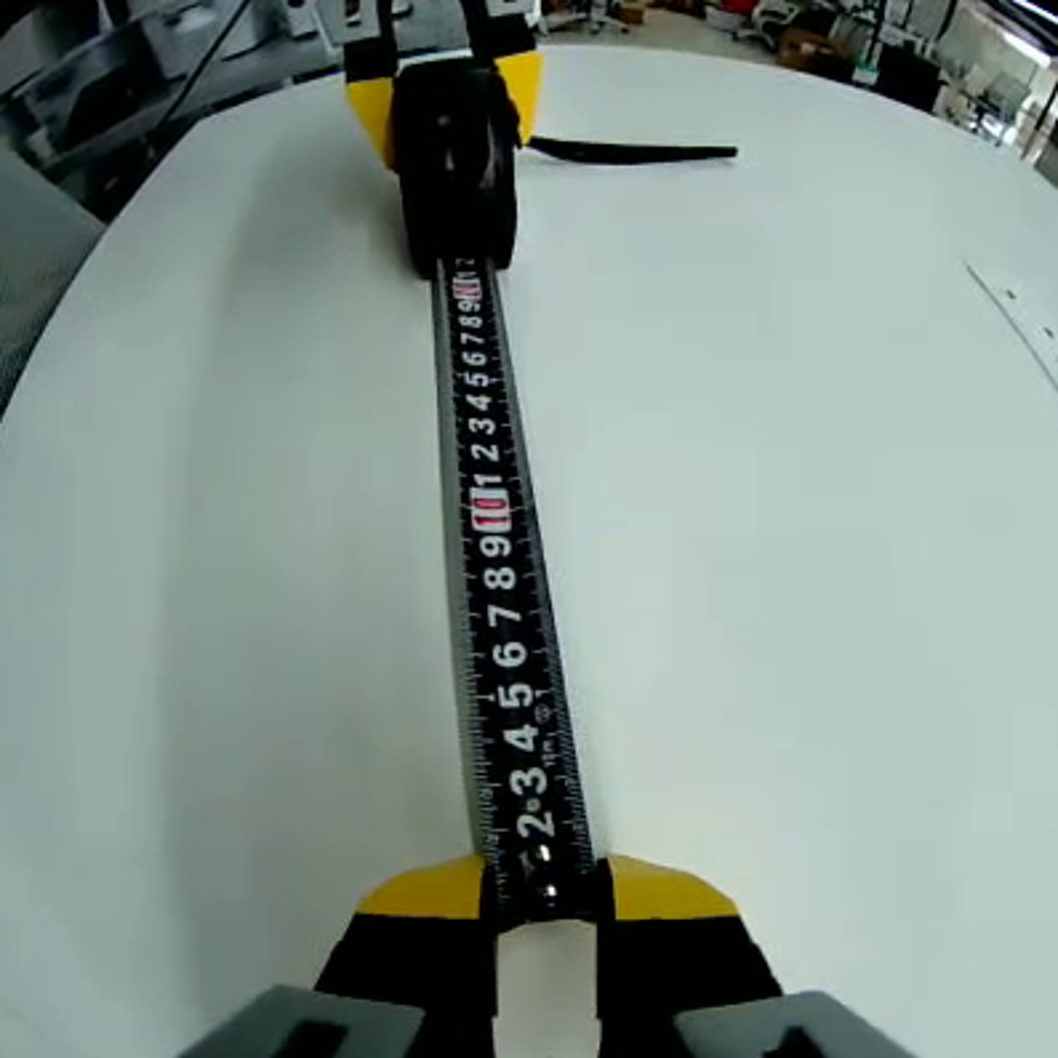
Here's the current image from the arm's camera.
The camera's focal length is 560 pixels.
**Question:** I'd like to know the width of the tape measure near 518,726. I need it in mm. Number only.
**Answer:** 24

